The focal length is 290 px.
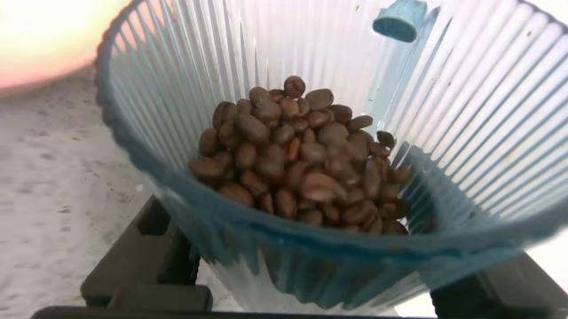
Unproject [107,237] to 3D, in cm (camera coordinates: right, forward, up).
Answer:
(-9.4, 15.5, -4.1)

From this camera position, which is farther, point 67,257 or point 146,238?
point 67,257

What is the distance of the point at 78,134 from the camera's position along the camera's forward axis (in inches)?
6.05

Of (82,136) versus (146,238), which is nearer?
(146,238)

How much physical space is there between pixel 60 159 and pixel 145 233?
0.103 meters

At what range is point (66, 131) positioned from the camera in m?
0.150

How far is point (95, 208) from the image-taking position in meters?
0.153

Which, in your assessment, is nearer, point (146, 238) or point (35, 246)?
point (146, 238)

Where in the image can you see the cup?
[498, 115]

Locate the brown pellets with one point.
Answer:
(306,159)

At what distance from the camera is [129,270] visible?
0.222 feet

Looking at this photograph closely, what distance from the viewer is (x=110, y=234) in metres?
0.156

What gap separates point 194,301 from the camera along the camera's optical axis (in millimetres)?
61

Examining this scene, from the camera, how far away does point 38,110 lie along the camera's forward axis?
14.3 centimetres

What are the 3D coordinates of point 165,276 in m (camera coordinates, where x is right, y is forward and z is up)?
(-0.028, 0.069, -0.028)

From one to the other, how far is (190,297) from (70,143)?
0.133m

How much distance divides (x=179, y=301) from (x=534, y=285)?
0.081 meters

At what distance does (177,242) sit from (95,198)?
0.106 m

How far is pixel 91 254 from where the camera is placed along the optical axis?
14.8 cm
